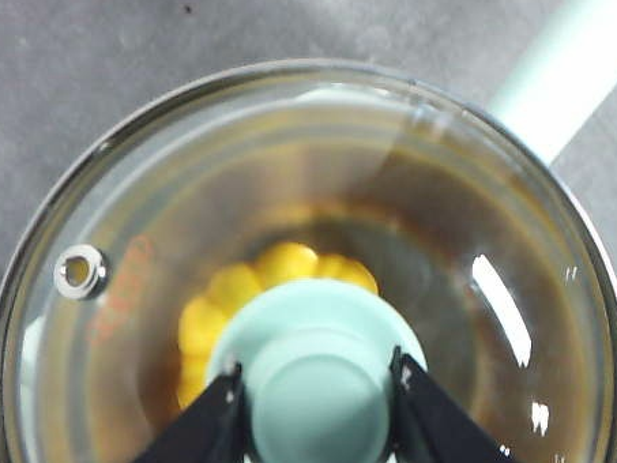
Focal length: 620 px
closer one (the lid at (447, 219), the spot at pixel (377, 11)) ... The lid at (447, 219).
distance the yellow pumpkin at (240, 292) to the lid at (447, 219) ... 6 cm.
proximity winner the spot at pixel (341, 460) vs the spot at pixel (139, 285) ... The spot at pixel (341, 460).
